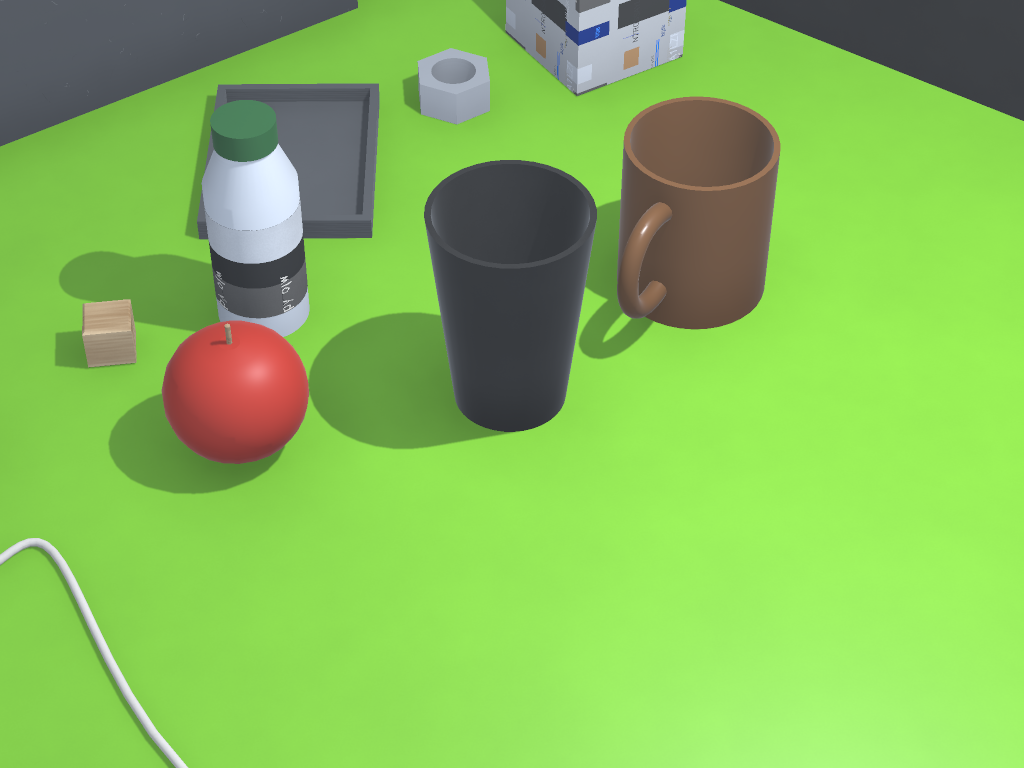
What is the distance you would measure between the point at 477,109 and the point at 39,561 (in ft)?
1.238

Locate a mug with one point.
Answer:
[695,227]

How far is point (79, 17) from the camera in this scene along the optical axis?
1086 mm

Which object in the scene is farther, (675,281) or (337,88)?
(337,88)

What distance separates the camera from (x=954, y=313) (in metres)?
1.006

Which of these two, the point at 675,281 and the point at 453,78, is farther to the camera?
the point at 453,78

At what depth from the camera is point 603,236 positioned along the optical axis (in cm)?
104.9

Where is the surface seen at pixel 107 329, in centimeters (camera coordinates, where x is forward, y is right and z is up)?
(96.2, -19.2, 2.6)

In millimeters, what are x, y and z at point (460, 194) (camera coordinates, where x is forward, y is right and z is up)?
(914, -23, 85)

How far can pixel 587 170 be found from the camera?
1.089 m

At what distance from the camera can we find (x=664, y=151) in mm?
1007

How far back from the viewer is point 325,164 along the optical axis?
1.087 m

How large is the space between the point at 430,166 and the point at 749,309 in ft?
0.656

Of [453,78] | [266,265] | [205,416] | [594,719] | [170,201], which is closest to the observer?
[594,719]

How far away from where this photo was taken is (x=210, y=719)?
2.707ft

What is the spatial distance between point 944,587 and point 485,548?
0.200 m

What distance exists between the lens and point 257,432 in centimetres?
89.6

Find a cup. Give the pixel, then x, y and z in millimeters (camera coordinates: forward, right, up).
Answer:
(510, 304), at (879, -1, 34)

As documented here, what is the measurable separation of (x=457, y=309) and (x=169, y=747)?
227 mm
